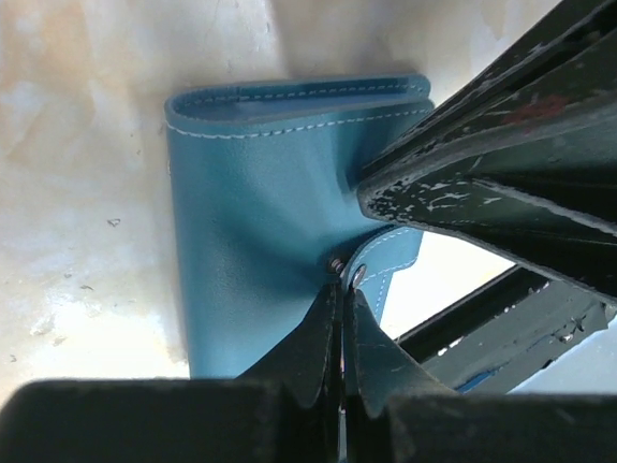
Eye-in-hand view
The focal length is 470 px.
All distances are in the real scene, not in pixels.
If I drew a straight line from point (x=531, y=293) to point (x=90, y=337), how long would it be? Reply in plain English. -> 231 mm
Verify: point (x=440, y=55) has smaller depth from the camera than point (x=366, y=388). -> no
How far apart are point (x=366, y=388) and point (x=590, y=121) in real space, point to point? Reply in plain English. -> I get 54 mm.
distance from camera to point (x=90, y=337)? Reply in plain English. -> That's 145 mm.
